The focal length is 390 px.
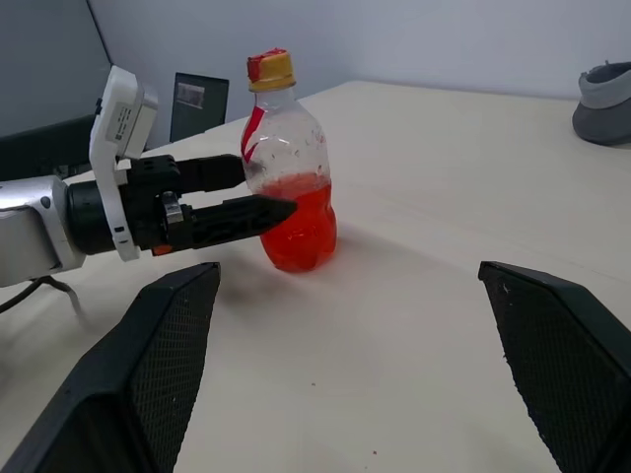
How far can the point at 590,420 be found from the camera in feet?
0.210

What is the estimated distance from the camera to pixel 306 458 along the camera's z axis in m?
0.207

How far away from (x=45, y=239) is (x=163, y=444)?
22.7 centimetres

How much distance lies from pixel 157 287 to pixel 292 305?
0.755 feet

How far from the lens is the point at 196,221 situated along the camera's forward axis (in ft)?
0.823

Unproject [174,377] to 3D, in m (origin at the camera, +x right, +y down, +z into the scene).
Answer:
(-0.025, 0.026, 0.071)

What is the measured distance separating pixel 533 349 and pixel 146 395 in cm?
7.5

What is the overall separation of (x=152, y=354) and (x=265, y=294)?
0.258 m

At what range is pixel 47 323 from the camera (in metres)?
0.331

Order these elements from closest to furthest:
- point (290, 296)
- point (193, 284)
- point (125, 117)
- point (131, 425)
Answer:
point (131, 425)
point (193, 284)
point (125, 117)
point (290, 296)

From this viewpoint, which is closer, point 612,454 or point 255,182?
point 612,454

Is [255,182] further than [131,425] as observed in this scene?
Yes

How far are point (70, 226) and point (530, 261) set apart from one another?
1.101ft

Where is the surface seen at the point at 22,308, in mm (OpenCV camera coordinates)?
(-267, 66, 352)

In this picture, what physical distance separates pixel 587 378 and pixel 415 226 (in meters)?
0.314

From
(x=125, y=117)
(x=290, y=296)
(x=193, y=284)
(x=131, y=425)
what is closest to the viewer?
(x=131, y=425)

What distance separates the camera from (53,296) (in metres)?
0.361

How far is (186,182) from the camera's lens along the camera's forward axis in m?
0.305

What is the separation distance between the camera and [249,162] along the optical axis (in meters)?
0.286

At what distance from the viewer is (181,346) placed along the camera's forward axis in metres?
0.075

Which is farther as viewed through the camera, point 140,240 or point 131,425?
point 140,240

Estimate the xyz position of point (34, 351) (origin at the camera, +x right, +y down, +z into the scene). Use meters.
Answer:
(-0.221, 0.091, 0.304)

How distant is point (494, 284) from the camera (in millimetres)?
95
